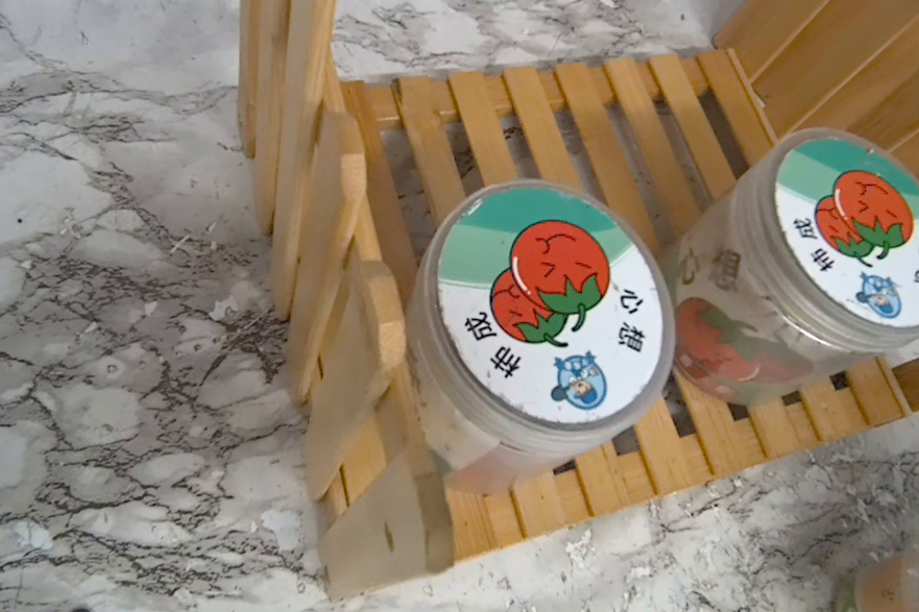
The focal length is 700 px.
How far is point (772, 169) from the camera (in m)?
0.261
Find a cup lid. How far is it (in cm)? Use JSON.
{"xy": [548, 290], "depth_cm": 21.8}
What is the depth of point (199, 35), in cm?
35.4
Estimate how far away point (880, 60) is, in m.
0.333
